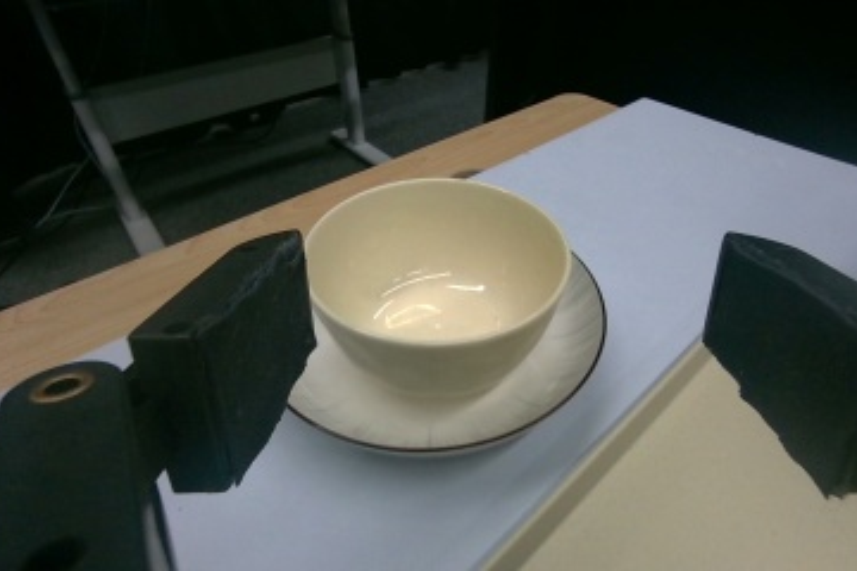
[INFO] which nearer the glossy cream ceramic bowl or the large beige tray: The large beige tray.
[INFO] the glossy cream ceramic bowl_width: 0.118 m.
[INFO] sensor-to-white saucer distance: 0.250 m.
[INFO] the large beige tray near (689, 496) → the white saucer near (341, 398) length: 0.164 m.
